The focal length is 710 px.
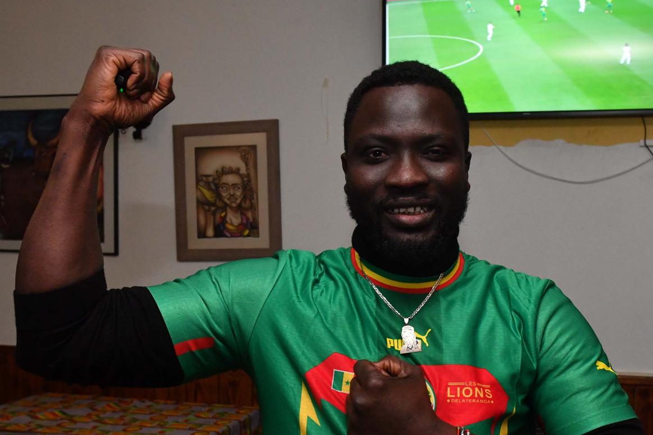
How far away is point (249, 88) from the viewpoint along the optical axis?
10.5 ft

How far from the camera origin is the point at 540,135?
281 centimetres

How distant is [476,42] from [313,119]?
0.76m

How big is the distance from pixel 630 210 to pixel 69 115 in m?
2.29

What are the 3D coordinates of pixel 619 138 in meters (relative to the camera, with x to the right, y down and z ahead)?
(1.15, -0.31, 2.70)

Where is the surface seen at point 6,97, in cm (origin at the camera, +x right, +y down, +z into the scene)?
(-149, -56, 361)

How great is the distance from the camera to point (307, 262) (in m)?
1.11

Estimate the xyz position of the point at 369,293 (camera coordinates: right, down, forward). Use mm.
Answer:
(65, 115, 1069)

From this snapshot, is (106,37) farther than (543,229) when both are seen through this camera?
Yes

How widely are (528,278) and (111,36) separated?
287 cm

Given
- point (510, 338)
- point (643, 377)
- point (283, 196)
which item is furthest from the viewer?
point (283, 196)

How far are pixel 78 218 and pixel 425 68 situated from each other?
21.7 inches

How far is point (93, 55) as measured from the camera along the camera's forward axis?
3.71 metres

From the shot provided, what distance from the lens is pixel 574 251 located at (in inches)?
108

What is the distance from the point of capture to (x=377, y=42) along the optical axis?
3.04 meters

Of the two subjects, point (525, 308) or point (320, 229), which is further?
point (320, 229)

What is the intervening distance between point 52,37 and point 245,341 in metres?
2.90

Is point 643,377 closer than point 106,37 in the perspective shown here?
Yes

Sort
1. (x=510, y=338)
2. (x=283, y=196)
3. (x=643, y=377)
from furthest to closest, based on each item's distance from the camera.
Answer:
(x=283, y=196) → (x=643, y=377) → (x=510, y=338)

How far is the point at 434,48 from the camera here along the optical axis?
2870 millimetres

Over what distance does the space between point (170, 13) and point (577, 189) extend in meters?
1.94

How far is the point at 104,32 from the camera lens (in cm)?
345

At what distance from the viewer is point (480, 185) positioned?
2.89 meters
